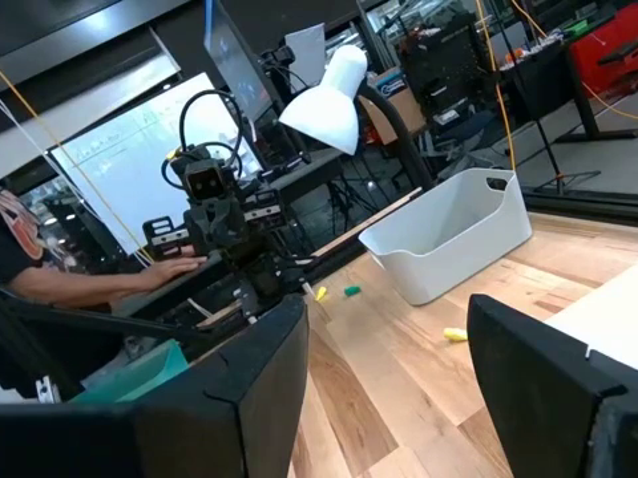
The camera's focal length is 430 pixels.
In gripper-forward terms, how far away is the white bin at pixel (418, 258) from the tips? 351 millimeters.
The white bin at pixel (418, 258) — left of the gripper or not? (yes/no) No.
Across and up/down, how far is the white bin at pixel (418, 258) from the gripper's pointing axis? Right 61 millimeters; down 135 millimeters.
